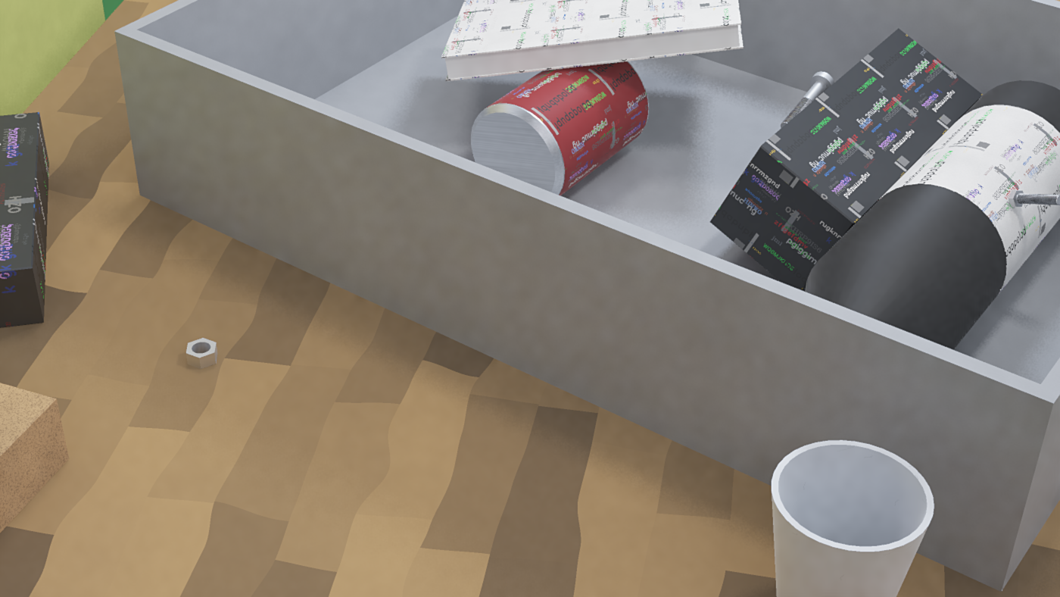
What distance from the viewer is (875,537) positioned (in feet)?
2.465

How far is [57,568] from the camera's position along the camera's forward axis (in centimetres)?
77.0

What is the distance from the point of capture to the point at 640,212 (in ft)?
3.381

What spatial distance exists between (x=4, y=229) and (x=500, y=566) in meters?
0.380

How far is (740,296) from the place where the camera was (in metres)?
0.775

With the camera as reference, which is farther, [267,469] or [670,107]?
[670,107]

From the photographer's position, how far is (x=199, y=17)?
101.6cm

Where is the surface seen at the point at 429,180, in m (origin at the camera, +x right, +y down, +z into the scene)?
(-0.055, -0.065, 0.868)

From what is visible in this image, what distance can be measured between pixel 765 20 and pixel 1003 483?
51.5 cm

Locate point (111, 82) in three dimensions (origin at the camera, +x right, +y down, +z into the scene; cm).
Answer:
(-31.1, -16.1, 116.7)

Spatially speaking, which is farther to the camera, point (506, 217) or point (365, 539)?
point (506, 217)

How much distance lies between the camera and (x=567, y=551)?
0.785 metres

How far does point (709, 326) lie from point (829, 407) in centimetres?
7.2

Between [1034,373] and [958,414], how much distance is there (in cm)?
19.3

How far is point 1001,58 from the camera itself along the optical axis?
1062mm

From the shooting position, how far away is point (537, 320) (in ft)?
2.859
